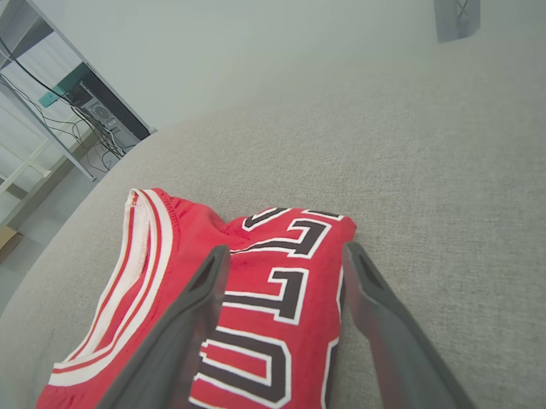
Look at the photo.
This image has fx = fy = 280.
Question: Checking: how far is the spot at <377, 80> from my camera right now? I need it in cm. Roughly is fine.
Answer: about 27 cm

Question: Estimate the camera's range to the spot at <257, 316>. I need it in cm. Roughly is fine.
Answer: about 13 cm

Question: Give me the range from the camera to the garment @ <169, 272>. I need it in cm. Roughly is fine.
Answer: about 20 cm

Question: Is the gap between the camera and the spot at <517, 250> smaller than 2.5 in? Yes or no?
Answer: no

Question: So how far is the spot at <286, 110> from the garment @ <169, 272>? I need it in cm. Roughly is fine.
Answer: about 23 cm

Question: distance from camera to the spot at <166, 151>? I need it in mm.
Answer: about 445 mm

